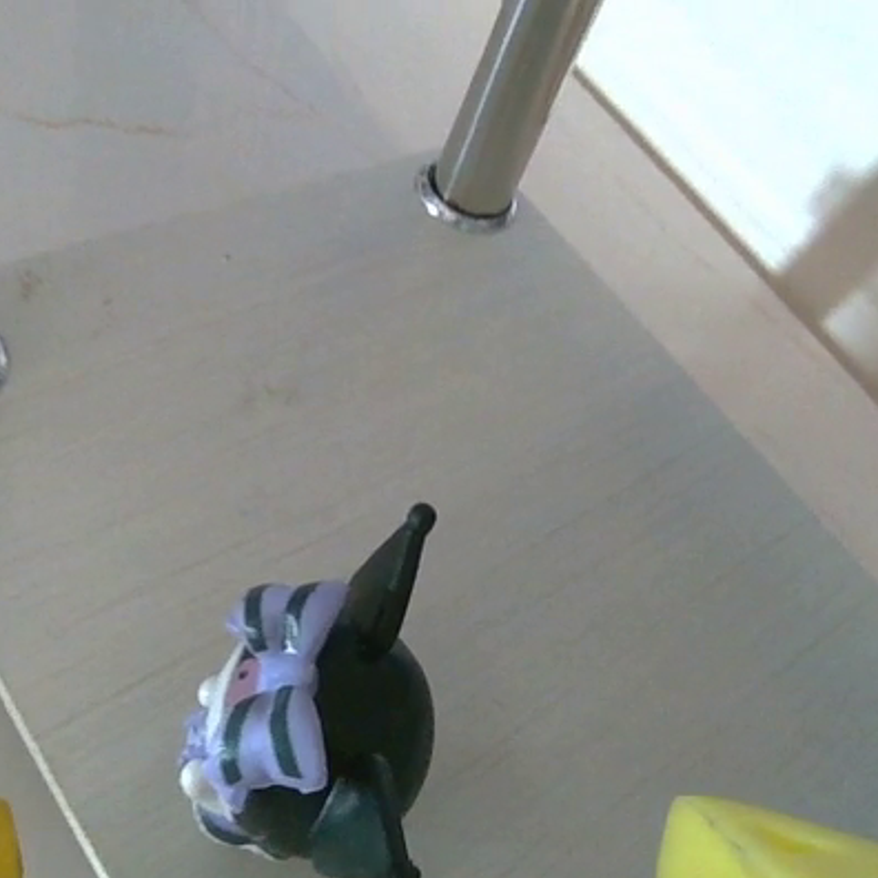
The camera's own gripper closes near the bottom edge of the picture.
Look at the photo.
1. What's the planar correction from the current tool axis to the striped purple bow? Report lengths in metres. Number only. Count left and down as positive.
(0.010, 0.000)
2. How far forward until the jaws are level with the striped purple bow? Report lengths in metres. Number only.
0.018
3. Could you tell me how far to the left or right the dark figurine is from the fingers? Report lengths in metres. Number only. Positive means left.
0.004
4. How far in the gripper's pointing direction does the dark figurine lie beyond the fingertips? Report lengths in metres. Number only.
0.015
